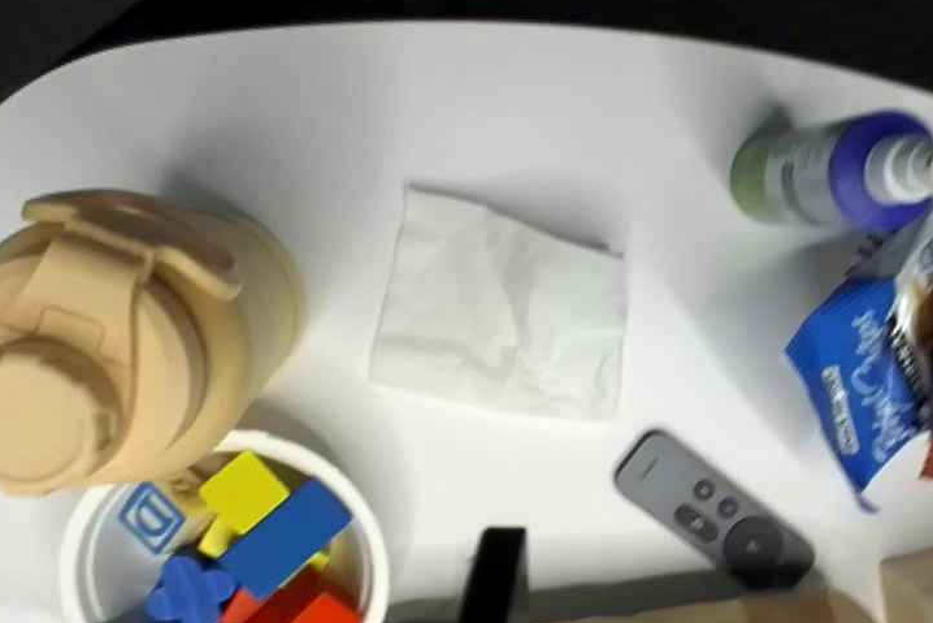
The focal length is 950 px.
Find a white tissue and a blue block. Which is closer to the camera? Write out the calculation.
White tissue: at (500, 307), depth ≈ 51.3 cm
Blue block: at (286, 540), depth ≈ 46.3 cm
Compare the depths: 46.3 < 51.3
Answer: blue block
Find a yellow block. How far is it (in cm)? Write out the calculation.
Position in the image: (243, 493)
Edge pixels: (209, 479), (251, 529)
Apparent size = sqrt((251 - 209)^2 + (529 - 479)^2) = 65 px
True size ≈ 3.0 cm
Distance from the camera = focal length * true size / apparent size = 950 * 3.0 / 65 = 43.8 cm
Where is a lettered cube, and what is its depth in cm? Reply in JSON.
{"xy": [148, 516], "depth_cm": 46.2}
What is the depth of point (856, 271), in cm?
47.8
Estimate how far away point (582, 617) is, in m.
0.580
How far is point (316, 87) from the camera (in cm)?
48.2
